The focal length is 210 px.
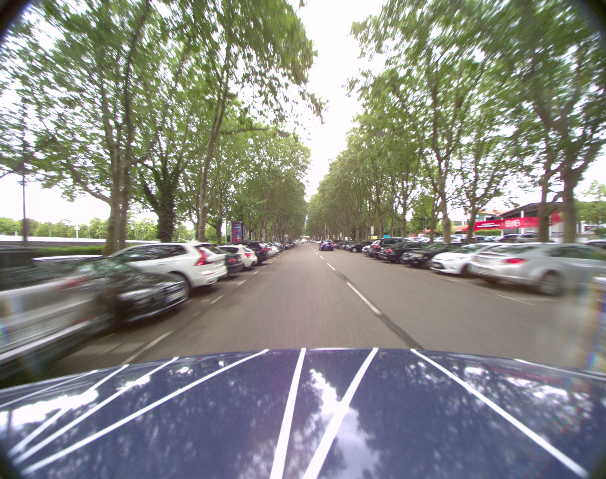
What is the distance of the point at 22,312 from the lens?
203cm

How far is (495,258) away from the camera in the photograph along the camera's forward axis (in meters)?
6.37

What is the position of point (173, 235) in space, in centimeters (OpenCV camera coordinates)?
(-1431, -65, 2325)

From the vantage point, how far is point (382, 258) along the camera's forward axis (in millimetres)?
14000

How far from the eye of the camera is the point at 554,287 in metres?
5.78

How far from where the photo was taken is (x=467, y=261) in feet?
27.8

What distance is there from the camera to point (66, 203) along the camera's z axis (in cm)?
2120

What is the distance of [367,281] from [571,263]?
5.52 metres

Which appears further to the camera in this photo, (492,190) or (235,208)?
(235,208)

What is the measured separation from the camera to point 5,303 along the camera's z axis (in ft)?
6.37

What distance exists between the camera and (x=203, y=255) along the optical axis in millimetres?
6340

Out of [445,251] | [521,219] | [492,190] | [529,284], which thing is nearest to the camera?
[529,284]

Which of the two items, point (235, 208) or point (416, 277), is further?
point (235, 208)

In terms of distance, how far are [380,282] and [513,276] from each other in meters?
3.66

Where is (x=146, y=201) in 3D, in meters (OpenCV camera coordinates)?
(-18.41, -4.75, 24.79)

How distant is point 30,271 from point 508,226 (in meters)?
59.2

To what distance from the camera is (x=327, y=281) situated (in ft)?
27.5

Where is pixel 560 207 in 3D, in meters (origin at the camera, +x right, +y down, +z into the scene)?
(10.36, -1.38, 8.60)

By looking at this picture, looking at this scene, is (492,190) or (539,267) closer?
(539,267)

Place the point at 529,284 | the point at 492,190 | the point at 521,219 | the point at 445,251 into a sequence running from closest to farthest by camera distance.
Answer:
1. the point at 529,284
2. the point at 445,251
3. the point at 492,190
4. the point at 521,219

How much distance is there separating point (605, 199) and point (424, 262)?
38.7 meters

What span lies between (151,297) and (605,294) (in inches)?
357

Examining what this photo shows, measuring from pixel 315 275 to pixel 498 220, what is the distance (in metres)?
53.3
